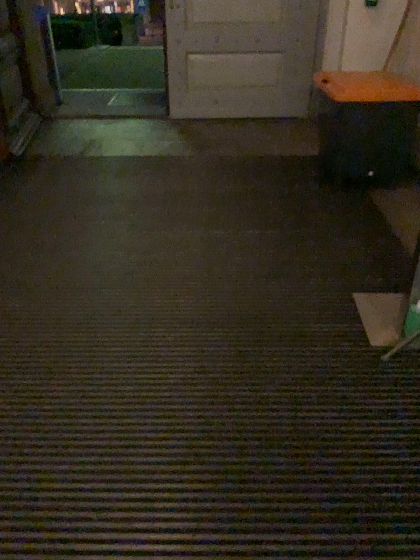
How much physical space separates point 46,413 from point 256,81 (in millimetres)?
4199

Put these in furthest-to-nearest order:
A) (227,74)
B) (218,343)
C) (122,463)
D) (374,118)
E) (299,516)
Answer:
(227,74) > (374,118) > (218,343) > (122,463) > (299,516)

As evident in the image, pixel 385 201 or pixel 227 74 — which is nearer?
pixel 385 201

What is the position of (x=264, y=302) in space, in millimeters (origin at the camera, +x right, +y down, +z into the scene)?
(278, 140, 2344)

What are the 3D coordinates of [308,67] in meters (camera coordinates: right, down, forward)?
(1.01, -2.10, 4.77)

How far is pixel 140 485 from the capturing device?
1.49 meters

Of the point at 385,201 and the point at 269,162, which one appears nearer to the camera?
the point at 385,201

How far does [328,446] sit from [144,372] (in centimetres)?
77

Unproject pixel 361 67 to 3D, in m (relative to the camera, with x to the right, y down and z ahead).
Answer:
(1.35, -1.83, 4.16)

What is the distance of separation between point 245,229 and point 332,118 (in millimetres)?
1017

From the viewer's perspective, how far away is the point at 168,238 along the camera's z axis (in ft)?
9.61

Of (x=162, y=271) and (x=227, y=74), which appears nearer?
(x=162, y=271)

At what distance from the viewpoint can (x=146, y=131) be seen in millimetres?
4914

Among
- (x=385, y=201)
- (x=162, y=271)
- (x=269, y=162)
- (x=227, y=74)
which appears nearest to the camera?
(x=162, y=271)

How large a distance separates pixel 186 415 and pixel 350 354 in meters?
0.76

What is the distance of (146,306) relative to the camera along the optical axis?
2.32m

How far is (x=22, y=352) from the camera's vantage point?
2.04 meters

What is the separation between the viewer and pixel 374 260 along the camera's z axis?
2670 millimetres

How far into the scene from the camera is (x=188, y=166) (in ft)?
13.2

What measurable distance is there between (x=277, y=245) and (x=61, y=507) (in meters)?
1.89

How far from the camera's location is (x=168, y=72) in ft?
16.2

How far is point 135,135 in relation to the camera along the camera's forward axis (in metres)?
4.79

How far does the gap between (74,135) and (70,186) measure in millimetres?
1402
